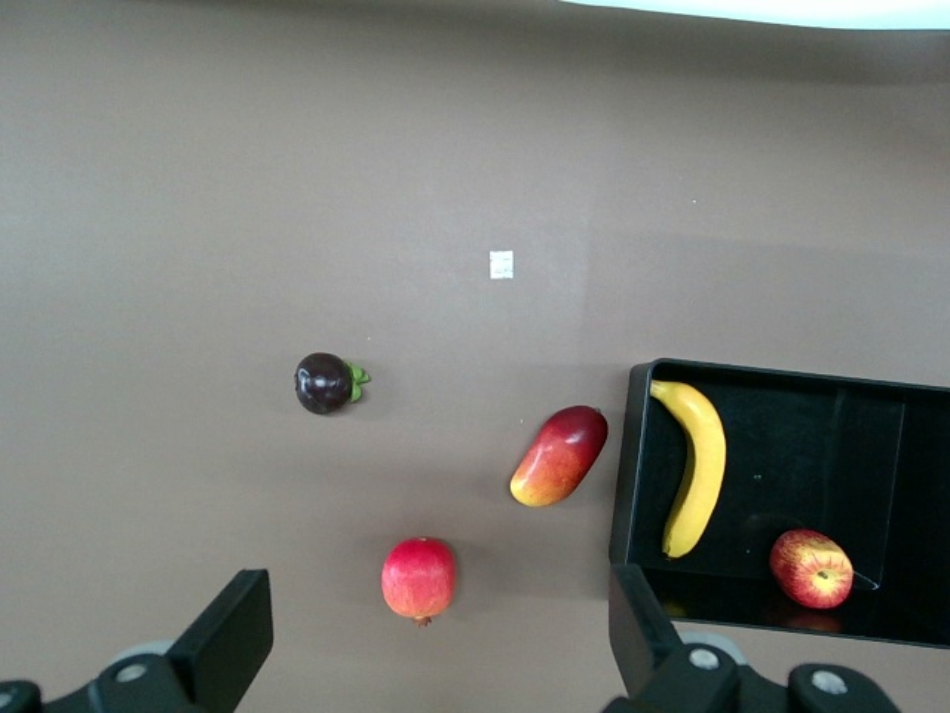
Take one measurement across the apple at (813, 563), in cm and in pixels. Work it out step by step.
True size ≈ 7.1 cm
Edge pixels: (795, 601), (827, 537)
Size in the image = sqrt((827 - 795)^2 + (601 - 537)^2) = 72 px
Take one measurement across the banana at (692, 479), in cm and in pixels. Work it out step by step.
True size ≈ 16.4 cm
Edge pixels: (685, 384), (697, 542)
Size in the image = sqrt((697 - 685)^2 + (542 - 384)^2) = 158 px
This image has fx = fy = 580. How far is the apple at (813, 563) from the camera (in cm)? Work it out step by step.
Distance from the camera = focal length * true size / size in the image = 580 * 7.1 / 72 = 57.2 cm
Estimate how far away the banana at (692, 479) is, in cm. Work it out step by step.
Distance from the camera = focal length * true size / size in the image = 580 * 16.4 / 158 = 60.2 cm
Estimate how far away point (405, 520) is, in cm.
62.3
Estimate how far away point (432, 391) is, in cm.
61.7
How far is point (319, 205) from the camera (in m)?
0.609
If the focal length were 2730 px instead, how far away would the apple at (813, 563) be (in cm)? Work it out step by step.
Distance from the camera = focal length * true size / size in the image = 2730 * 7.1 / 72 = 269.2 cm
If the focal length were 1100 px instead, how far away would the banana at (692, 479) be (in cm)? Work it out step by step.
Distance from the camera = focal length * true size / size in the image = 1100 * 16.4 / 158 = 114.2 cm
